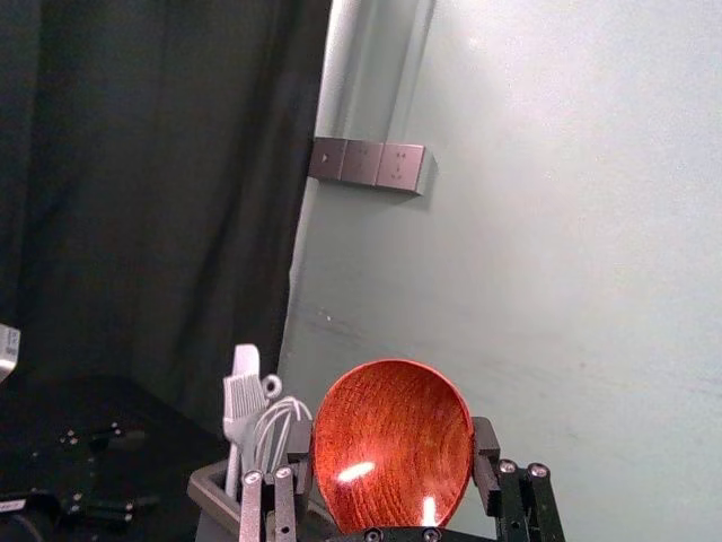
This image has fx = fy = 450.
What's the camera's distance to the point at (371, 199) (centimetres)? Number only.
92.3
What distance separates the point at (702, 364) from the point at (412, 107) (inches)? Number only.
25.6
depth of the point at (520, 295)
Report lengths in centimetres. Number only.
76.3
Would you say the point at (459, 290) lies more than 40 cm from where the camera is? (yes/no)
Yes.
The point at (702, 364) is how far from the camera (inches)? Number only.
24.7
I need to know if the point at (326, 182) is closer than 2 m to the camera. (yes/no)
Yes.
